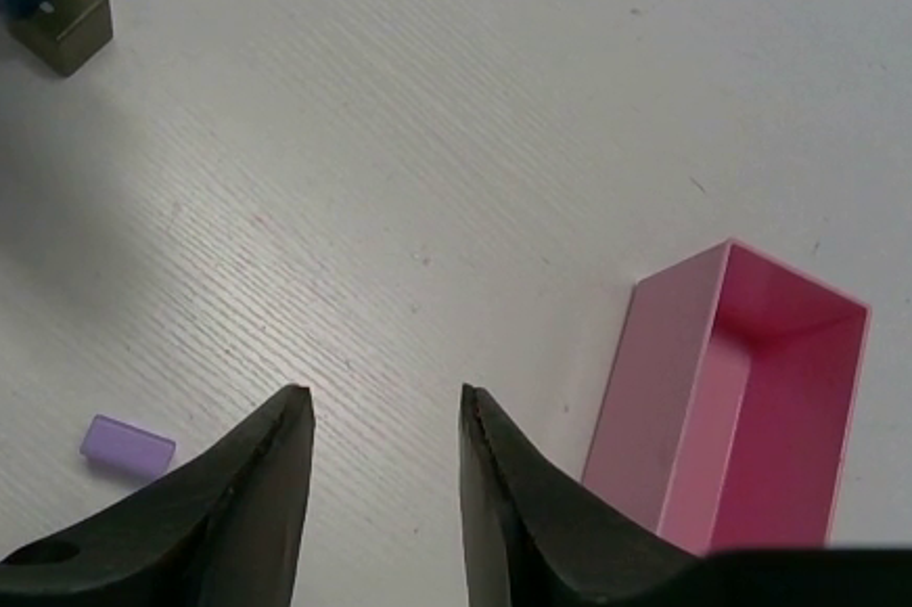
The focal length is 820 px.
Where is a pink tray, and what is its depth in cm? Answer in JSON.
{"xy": [718, 448], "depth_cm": 38.5}
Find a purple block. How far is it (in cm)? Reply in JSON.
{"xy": [114, 444], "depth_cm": 28.5}
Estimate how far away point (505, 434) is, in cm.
12.0
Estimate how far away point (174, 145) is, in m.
0.342
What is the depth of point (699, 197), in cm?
41.5
